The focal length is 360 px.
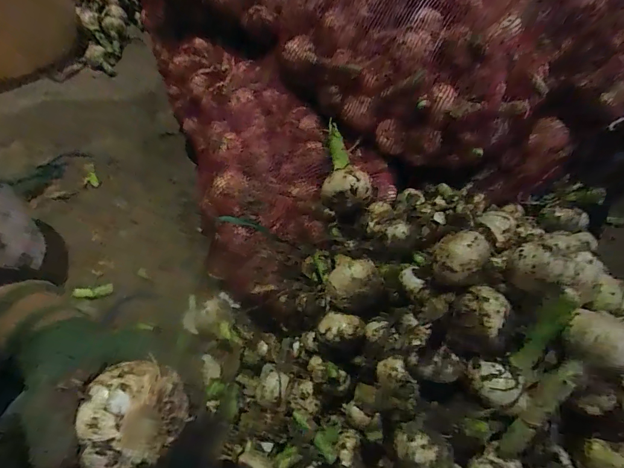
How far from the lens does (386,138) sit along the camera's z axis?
54.4 cm

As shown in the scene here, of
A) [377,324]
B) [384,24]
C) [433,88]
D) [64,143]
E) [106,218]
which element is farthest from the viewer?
[64,143]

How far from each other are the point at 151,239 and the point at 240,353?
11.94 inches

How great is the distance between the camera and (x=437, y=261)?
332 millimetres

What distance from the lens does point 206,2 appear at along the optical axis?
0.648 m

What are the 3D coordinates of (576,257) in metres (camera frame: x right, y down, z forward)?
(0.199, 0.018, 0.274)

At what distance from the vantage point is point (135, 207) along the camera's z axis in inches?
27.84

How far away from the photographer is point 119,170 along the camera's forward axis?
0.765m

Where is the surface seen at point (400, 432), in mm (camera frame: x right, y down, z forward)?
(85, 193, 351)

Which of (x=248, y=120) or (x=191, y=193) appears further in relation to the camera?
(x=191, y=193)

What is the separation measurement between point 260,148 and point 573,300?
446mm

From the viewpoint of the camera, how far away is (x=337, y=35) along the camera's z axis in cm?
54.0

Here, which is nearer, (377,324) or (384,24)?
(377,324)

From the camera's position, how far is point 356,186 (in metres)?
0.477

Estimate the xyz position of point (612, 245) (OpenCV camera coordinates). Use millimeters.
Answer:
(664, 24, 804)

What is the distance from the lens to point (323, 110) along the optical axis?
0.579 m

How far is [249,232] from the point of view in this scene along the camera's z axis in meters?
0.520

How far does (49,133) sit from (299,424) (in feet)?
2.616

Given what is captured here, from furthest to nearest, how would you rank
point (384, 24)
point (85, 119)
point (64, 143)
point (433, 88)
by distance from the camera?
1. point (85, 119)
2. point (64, 143)
3. point (384, 24)
4. point (433, 88)

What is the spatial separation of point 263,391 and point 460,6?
0.584m

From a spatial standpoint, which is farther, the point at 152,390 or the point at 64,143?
the point at 64,143

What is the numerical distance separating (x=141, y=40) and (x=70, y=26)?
0.700 feet

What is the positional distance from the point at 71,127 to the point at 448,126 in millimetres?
818
